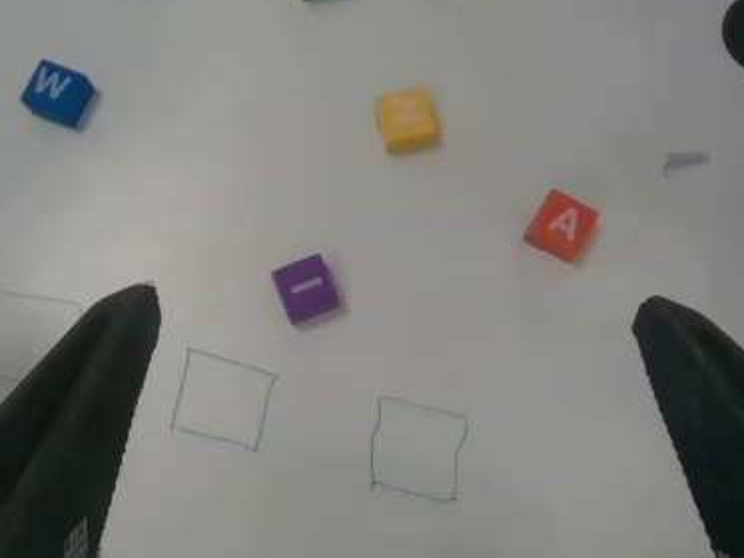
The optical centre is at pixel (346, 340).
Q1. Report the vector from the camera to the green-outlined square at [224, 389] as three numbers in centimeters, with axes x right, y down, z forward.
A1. -6.8, 2.8, 36.3

